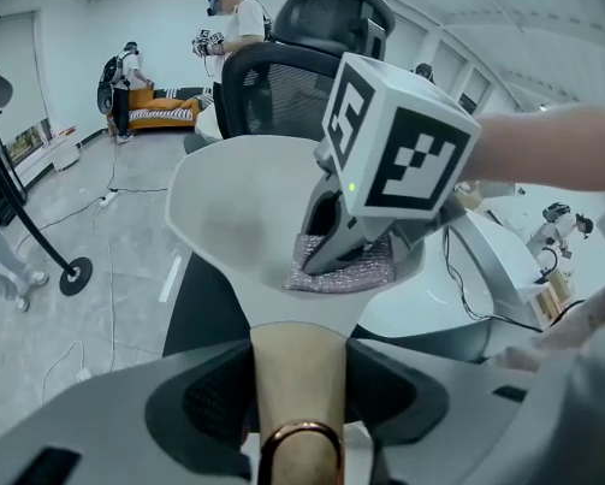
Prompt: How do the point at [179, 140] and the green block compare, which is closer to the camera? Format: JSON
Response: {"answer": null}

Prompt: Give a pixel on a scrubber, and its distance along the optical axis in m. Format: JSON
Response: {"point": [343, 272], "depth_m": 0.19}

